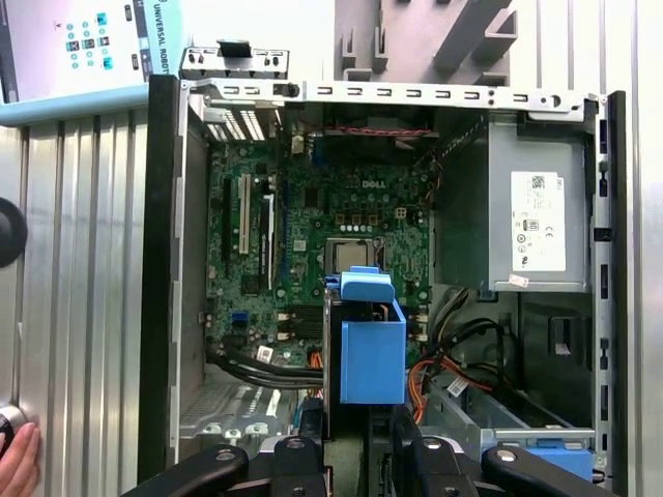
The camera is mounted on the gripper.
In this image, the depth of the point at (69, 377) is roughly 0.46 m.
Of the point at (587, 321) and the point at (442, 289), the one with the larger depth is the point at (442, 289).
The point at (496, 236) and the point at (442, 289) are 0.16 m apart.
